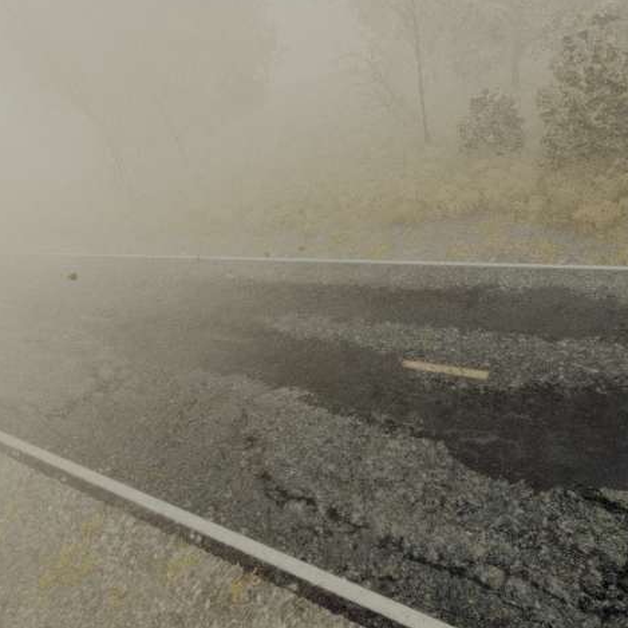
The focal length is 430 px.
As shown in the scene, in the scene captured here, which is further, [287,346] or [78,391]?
[78,391]

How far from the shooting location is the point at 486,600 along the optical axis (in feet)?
14.9

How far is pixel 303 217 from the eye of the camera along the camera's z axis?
15436 mm

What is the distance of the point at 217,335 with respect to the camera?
1006 cm

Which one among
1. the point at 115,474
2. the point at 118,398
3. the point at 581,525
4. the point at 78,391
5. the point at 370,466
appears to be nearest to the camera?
the point at 581,525

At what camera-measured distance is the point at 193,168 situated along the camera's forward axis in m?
24.9

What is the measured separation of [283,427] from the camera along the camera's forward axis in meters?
7.26

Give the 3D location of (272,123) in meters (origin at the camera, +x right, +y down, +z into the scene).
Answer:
(-2.84, -13.28, 29.90)

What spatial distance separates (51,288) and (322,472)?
13.3m

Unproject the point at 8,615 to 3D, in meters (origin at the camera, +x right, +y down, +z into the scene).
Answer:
(-4.22, 4.18, 6.28)

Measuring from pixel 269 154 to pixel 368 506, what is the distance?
70.2 feet

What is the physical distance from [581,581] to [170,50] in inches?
1186

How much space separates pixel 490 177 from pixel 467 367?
26.3 ft

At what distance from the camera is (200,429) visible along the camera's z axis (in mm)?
7821

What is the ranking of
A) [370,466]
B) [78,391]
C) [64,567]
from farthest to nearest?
1. [78,391]
2. [64,567]
3. [370,466]

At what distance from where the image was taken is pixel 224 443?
7.38 metres

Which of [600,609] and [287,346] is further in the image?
[287,346]

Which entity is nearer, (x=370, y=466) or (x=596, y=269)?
(x=370, y=466)

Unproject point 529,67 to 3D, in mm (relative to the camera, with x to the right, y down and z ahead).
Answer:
(12941, -14782, 24745)

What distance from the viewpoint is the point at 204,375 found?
29.5 feet

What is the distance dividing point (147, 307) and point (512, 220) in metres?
10.2

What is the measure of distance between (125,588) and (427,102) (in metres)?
25.0
